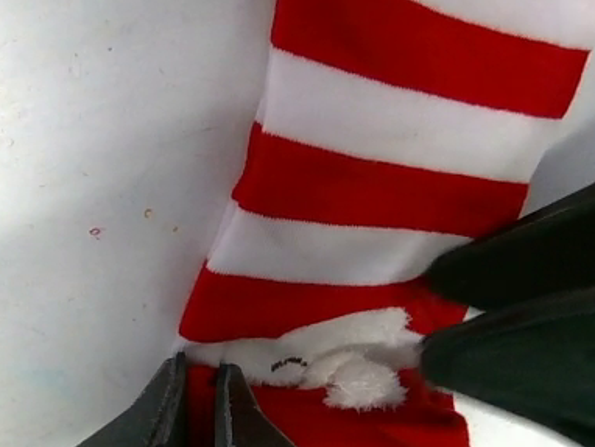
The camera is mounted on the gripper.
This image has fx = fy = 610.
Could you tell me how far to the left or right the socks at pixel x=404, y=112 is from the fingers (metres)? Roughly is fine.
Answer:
Right by 0.04 metres.
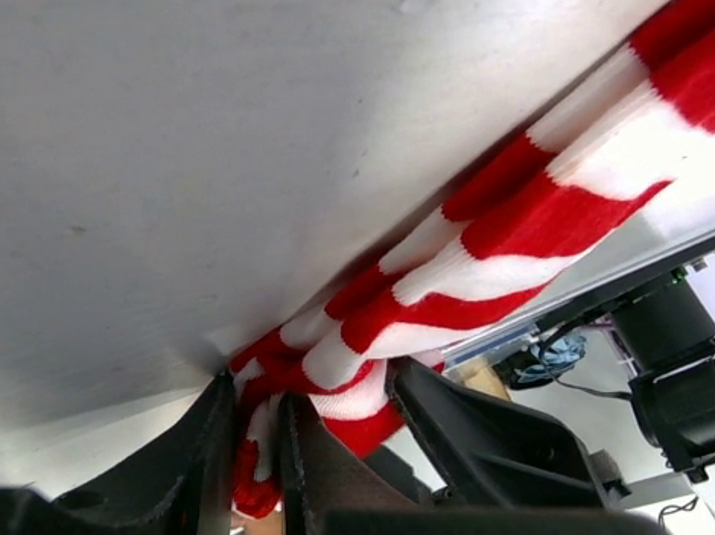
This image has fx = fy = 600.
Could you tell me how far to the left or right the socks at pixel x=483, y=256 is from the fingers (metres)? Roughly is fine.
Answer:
Right by 0.04 metres.
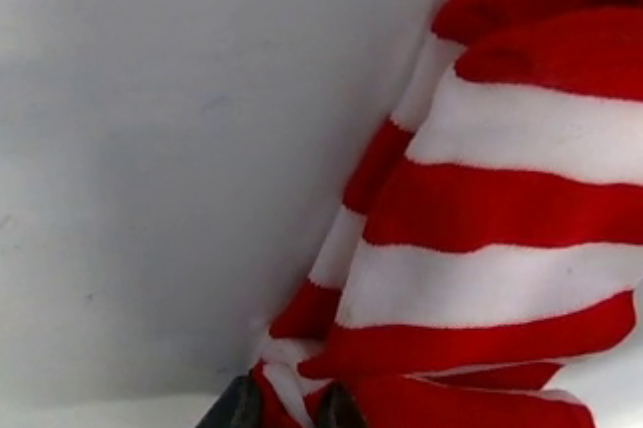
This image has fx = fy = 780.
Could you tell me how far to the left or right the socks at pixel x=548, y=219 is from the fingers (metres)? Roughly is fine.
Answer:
Right by 0.04 metres.
